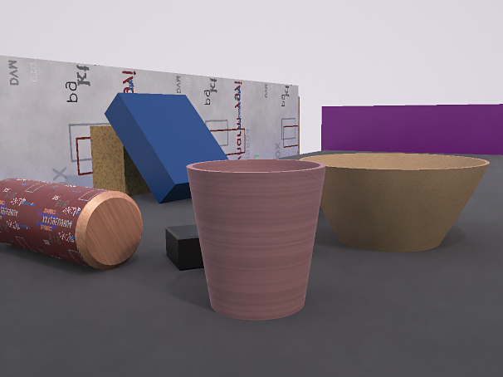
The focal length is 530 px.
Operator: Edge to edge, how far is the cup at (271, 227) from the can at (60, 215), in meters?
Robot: About 0.080 m.
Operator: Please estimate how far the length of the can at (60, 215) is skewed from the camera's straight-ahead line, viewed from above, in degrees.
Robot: About 52°.
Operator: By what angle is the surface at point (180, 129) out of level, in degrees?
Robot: About 49°.
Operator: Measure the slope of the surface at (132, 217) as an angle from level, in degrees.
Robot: About 90°.
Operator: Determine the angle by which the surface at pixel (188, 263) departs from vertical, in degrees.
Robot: About 1°.
